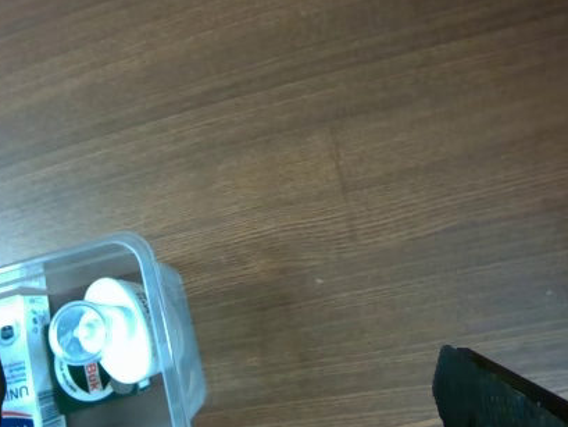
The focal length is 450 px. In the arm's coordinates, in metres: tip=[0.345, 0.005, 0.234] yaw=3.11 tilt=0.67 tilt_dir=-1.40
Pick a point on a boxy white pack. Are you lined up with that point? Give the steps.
Boxy white pack: at (7, 320)
Where the gripper would land if lowered straight down: (284, 323)
Offset right in the picture ≈ -0.197 m
Offset up in the picture ≈ 0.000 m
Picture right, in the arm's axes = (cos(yaw), sin(yaw)) = (cos(3.11), sin(3.11)) = (-1.000, 0.032)
Picture up, in the arm's axes = (-sin(yaw), cos(yaw)) = (-0.032, -1.000)
Move = offset right × picture right + offset up × picture up = -0.197 × (-1.000, 0.032) + 0.000 × (-0.032, -1.000) = (0.197, -0.006) m
New position = tip + move = (0.345, 0.005) + (0.197, -0.006) = (0.542, -0.001) m
Length of the move = √(0.197² + (-0.006)²) = 0.197 m
Lined up (within 0.02 m)? 0.197 ≥ 0.02, so no
